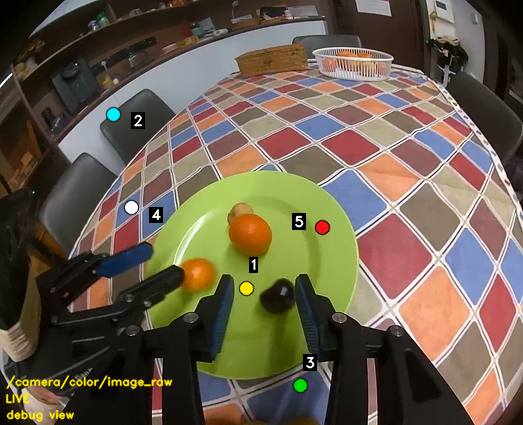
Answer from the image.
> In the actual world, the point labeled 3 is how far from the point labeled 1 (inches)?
4.0
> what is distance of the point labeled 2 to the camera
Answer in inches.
26.1
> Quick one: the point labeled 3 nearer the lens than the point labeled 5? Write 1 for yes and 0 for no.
1
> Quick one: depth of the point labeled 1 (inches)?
7.0
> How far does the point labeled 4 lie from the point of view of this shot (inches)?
12.6
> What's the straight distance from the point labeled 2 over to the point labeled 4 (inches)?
30.7
